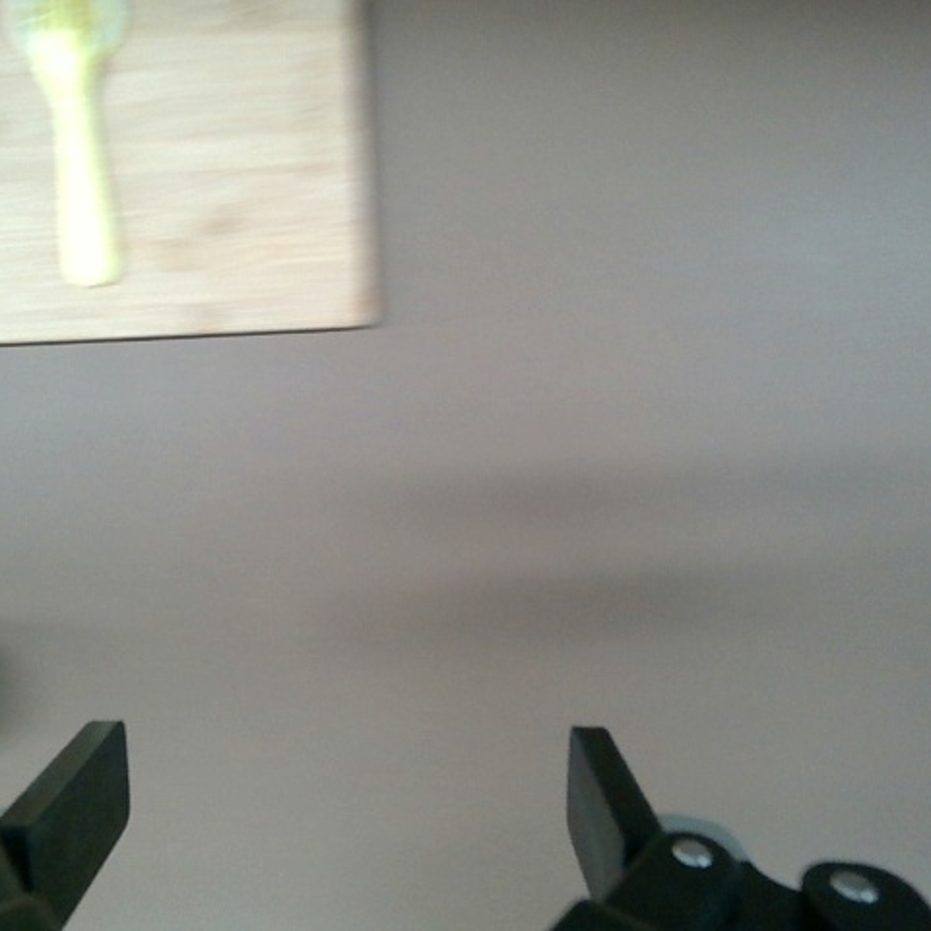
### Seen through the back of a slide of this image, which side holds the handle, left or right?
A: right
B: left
A

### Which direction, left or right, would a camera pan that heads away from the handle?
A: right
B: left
A

